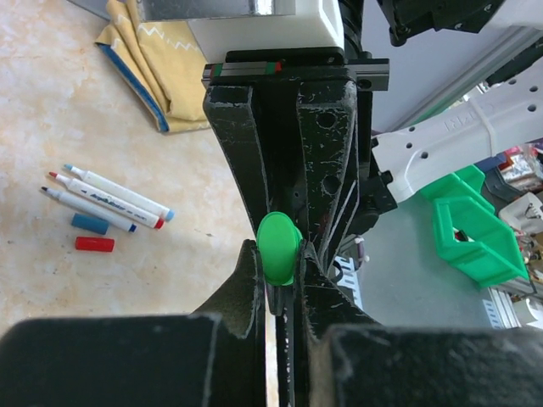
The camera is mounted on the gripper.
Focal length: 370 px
What's the distance to the point at (431, 167) from the camera position? Measure in metres. Return JSON. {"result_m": 0.374}
Give the depth of the point at (218, 69) relative to the camera. Measure in metres. Return JSON. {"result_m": 0.154}
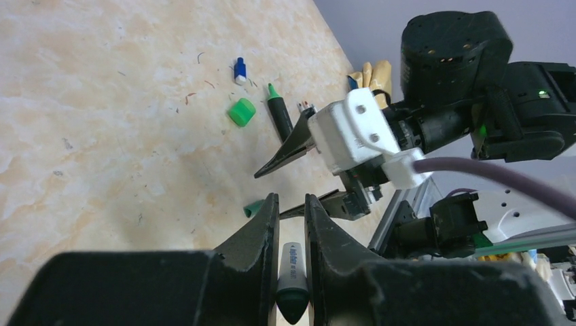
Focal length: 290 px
What's the distance to the point at (28, 58) from the camera position? Measure in metres. Return JSON. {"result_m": 0.235}
Give the depth of the point at (354, 149) relative to the camera. Measure in metres. Return JSON. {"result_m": 0.177}
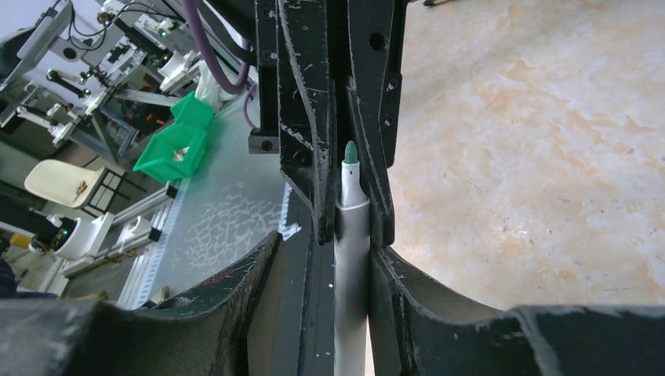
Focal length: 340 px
What's the distance to the point at (70, 148) from the camera position? Measure in metres. Return JSON. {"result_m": 3.664}
Give the depth of the point at (368, 138) relative to the camera. Measure in metres. Return JSON. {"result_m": 0.115}
